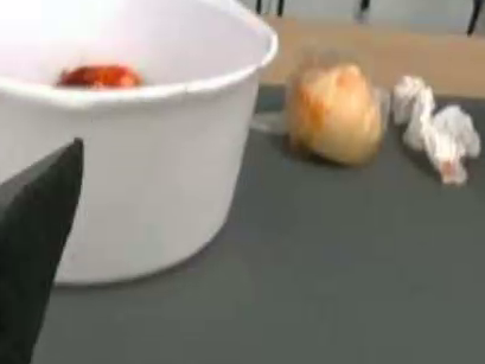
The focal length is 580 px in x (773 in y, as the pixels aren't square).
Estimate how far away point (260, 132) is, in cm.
52.2
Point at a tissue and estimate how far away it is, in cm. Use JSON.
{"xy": [446, 135], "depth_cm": 51.2}
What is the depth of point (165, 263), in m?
0.340
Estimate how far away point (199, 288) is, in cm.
34.1
